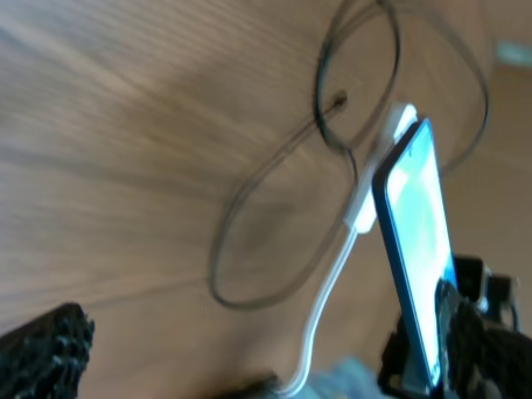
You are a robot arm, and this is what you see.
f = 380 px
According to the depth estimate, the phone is 184 millimetres from the camera.
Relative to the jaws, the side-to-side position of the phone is 65 millimetres to the right.
